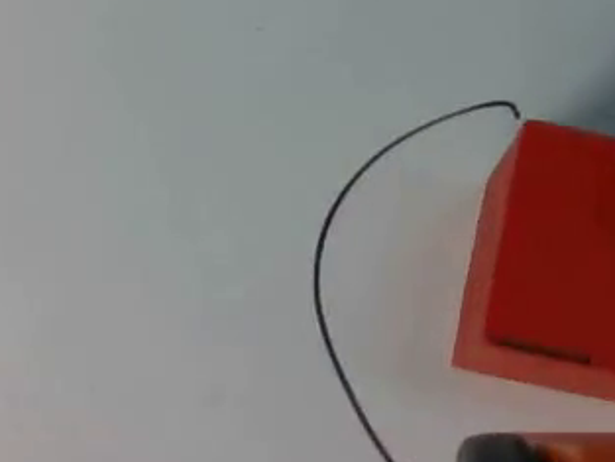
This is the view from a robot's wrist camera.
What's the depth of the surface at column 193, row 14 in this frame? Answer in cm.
about 31.9 cm
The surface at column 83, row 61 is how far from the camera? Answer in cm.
about 31.6 cm
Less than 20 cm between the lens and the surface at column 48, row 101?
no
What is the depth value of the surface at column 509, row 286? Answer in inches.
about 9.4 in
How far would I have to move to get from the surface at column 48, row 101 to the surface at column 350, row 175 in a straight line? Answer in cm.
about 8.1 cm
